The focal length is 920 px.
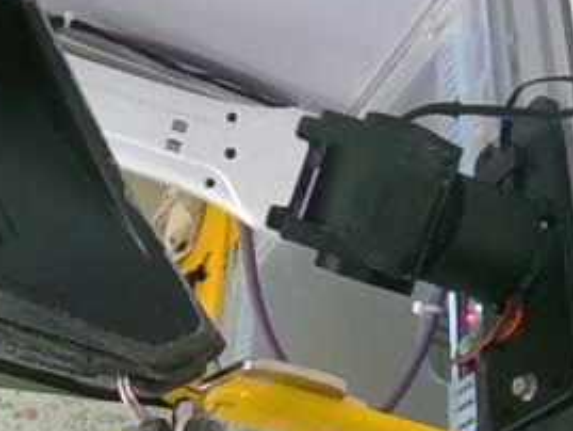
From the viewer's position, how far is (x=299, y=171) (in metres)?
0.488

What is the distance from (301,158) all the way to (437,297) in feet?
0.517

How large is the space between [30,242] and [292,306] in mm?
707

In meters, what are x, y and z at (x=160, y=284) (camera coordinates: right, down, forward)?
(-0.022, 0.012, 0.155)

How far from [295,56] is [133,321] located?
0.712m

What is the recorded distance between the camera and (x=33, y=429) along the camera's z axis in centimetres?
256.3

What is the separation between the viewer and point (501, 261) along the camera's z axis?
0.505 meters

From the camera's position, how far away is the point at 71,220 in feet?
0.523

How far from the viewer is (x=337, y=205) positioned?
48.8cm

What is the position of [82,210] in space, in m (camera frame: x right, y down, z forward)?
(-0.036, -0.001, 0.161)

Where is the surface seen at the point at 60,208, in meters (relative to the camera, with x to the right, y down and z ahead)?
(-0.040, -0.001, 0.160)

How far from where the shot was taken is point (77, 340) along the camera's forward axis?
147 millimetres

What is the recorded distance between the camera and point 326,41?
82.8 cm

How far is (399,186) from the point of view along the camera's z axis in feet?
1.596

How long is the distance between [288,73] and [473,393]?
1.354 ft

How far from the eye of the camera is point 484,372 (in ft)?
1.722

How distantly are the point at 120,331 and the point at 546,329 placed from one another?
37.4 centimetres

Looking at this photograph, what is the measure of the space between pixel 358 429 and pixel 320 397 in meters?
0.011
